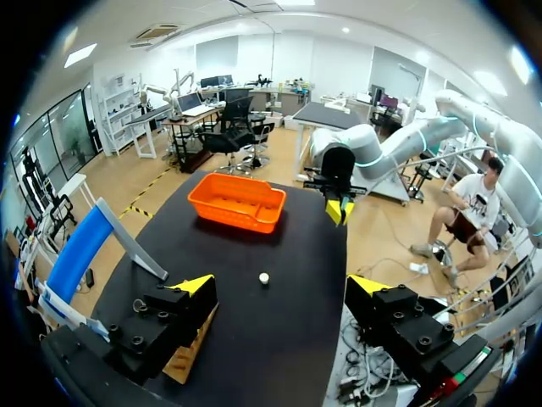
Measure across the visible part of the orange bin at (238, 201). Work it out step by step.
Physical span ≈ 17.2 cm
Edge pixels: (229, 226), (242, 176)
Span in pixels = √((242 - 229)² + (226 - 176)²) = 52 px
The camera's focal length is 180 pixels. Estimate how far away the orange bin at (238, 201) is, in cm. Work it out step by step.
Distance from the camera = focal length · physical span / span in pixels = 180 · 17.2 / 52 = 59.5 cm
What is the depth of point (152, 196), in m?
1.772
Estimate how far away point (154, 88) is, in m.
1.590
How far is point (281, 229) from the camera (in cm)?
56.5
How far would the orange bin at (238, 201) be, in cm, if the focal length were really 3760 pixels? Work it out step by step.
Distance from the camera = focal length · physical span / span in pixels = 3760 · 17.2 / 52 = 1243.7 cm
